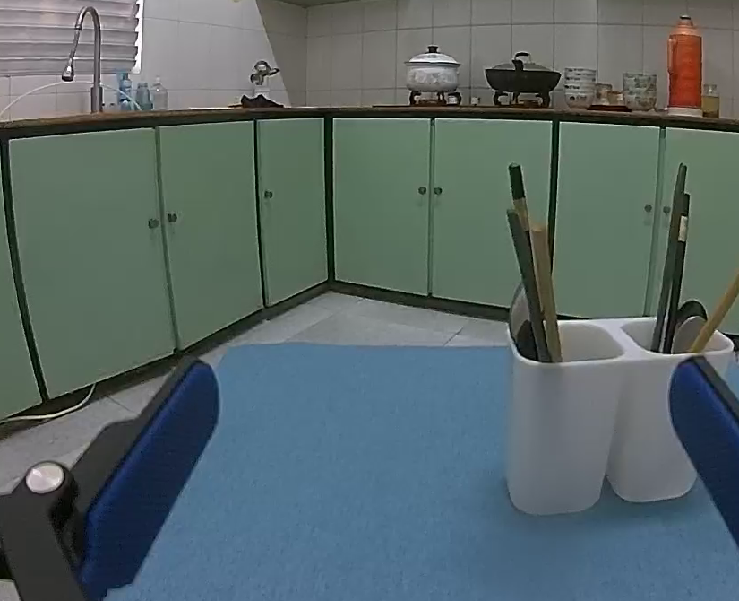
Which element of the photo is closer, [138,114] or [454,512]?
[454,512]

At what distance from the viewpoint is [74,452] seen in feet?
4.05

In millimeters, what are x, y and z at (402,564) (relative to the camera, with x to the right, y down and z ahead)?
(16, 169, 321)

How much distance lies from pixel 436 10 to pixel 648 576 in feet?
8.57

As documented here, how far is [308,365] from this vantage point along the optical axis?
1.961ft

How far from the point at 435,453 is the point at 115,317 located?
4.341ft

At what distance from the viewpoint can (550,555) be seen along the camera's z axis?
1.036 feet

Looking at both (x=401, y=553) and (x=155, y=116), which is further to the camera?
(x=155, y=116)

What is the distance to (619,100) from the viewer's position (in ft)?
5.71

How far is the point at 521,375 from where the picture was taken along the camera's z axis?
1.072ft

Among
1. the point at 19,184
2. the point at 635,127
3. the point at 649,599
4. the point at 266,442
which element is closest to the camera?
the point at 649,599

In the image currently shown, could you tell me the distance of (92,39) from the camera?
1688 mm

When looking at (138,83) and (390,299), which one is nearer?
(138,83)

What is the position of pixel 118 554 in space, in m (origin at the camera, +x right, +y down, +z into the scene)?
(-0.043, 0.044, 0.080)

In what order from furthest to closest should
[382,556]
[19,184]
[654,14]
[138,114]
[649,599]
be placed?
[654,14], [138,114], [19,184], [382,556], [649,599]

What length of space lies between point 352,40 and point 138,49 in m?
1.19

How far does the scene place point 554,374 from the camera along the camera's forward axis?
0.31 m

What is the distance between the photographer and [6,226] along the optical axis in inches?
45.63

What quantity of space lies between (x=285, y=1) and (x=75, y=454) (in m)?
2.38

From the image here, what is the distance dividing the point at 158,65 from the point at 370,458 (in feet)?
6.95

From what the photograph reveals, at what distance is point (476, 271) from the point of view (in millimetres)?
2071

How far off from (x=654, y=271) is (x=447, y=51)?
143.8 centimetres

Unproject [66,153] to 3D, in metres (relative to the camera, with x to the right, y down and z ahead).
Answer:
(-0.813, -0.346, 1.260)
